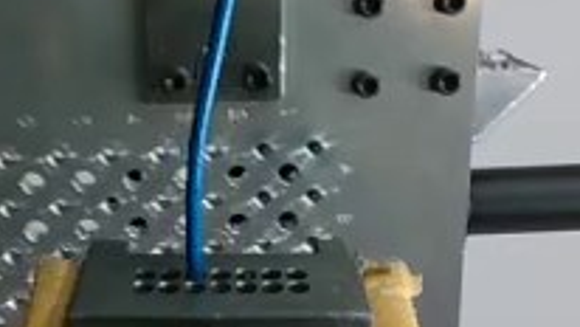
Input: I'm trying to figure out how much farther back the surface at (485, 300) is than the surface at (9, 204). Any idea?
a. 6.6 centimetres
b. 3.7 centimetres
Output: a
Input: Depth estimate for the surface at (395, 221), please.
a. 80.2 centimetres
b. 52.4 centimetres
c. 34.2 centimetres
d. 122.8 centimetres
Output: c
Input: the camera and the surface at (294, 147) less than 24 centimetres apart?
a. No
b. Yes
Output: a
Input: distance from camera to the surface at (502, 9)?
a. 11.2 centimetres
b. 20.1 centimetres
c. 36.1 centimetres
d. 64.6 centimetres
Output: c
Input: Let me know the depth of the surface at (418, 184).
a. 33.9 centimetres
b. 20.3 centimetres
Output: a
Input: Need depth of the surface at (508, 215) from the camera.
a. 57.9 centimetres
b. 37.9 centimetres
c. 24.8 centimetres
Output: b
